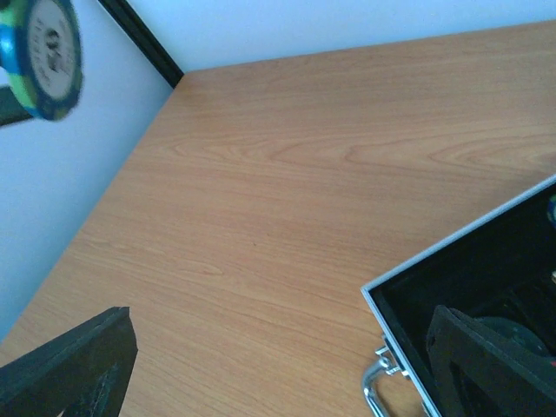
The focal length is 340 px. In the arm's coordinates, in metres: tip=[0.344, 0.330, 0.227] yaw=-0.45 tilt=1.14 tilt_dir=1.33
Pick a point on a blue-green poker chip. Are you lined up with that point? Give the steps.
Blue-green poker chip: at (39, 29)
Going straight down, the gripper lands at: (400, 412)
Gap right in the image ≈ -0.034 m
Gap up in the image ≈ 0.057 m
Image right, in the arm's axes = (cos(yaw), sin(yaw)) = (cos(-0.45), sin(-0.45)) = (0.900, -0.435)
Image up, in the arm's axes = (-sin(yaw), cos(yaw)) = (0.435, 0.900)
Move = gap right × image right + gap up × image up = -0.034 × (0.900, -0.435) + 0.057 × (0.435, 0.900) = (-0.006, 0.066) m
Goal = tip + move = (0.344, 0.330) + (-0.006, 0.066) = (0.338, 0.396) m
Length of the move = √((-0.006)² + 0.066²) = 0.066 m
Lined up (within 0.02 m)? 0.066 ≥ 0.02, so no
